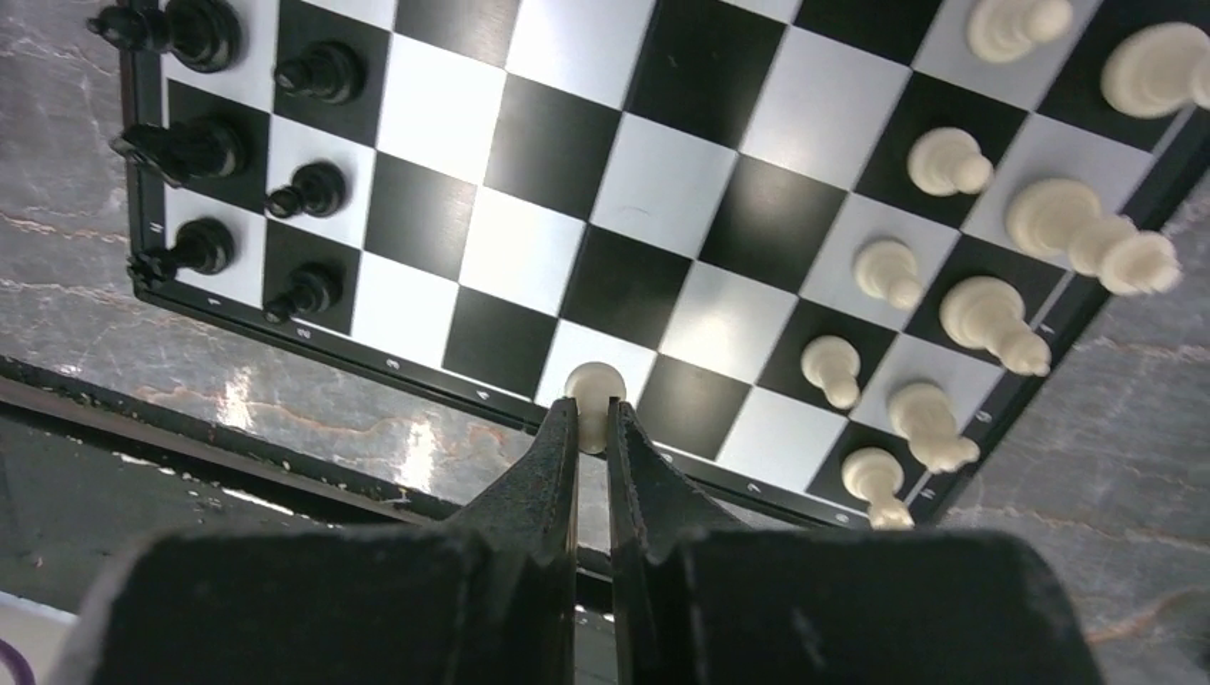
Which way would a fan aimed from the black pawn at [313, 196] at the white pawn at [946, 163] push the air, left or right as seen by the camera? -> Right
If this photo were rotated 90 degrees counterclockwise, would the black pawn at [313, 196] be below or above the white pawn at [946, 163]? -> Below
